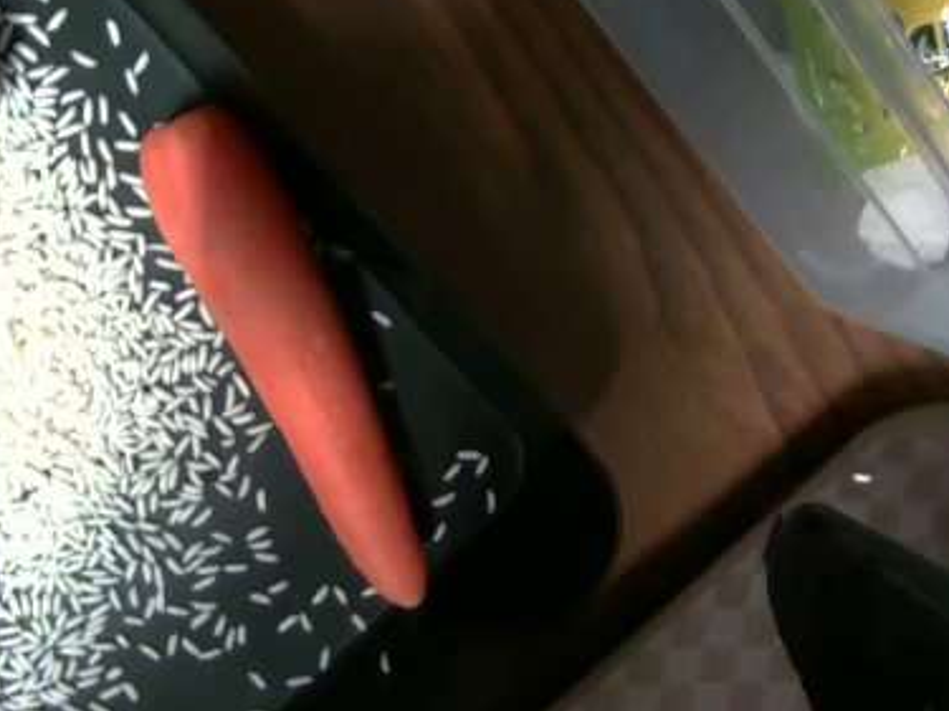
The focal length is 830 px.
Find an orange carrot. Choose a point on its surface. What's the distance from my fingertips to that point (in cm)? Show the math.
Where the fingertips would meet: at (375, 552), depth ≈ 9.5 cm
Orange carrot: at (229, 221), depth ≈ 18.3 cm
Forward = object depth − fingertip depth = 18.3 − 9.5 = 8.8 cm
Right of the fingertips ≈ -3.3 cm
Down from the fingertips ≈ -4.3 cm
Total distance = √(forward² + right² + down²) = √(8.8² + (-3.3)² + (-4.3)²) = 10.3 cm
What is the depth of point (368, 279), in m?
0.216
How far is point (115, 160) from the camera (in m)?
0.199
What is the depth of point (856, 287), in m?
0.219
